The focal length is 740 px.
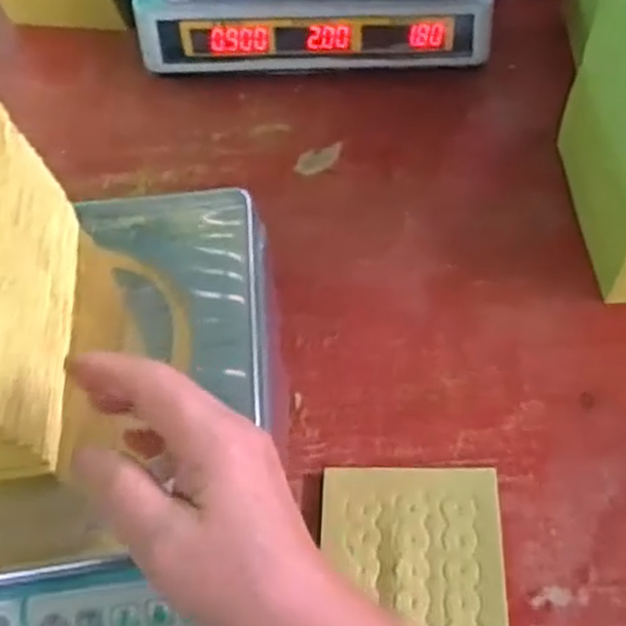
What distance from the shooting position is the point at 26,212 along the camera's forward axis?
421 mm

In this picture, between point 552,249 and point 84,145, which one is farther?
point 84,145

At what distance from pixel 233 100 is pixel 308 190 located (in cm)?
12.9

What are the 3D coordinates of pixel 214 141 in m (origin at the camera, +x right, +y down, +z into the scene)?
(-0.087, -0.155, 0.667)

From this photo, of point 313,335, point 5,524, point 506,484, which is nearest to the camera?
point 5,524

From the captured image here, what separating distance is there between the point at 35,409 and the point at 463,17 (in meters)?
0.471

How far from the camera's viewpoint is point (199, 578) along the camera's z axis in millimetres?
305

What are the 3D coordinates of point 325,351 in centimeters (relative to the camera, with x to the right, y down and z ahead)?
(1.1, 2.8, 56.3)

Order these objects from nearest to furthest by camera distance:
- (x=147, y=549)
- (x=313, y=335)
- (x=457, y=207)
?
(x=147, y=549)
(x=313, y=335)
(x=457, y=207)

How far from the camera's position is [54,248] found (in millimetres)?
456

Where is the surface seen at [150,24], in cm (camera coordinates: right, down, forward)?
(-14.1, -25.1, 64.0)

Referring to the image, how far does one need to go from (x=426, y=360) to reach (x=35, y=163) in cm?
29.7

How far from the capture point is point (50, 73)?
2.373ft

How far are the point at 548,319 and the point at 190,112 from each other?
371 millimetres

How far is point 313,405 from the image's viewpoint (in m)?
0.555

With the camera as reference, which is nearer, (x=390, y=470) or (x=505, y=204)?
(x=390, y=470)

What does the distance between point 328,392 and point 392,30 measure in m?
0.326

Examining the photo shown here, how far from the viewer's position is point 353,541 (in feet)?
1.638

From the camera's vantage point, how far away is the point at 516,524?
503 mm

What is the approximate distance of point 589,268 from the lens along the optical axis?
1.902ft

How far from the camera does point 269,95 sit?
68.4 centimetres

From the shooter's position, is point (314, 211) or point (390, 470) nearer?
point (390, 470)

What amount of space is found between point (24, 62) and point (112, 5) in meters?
0.110
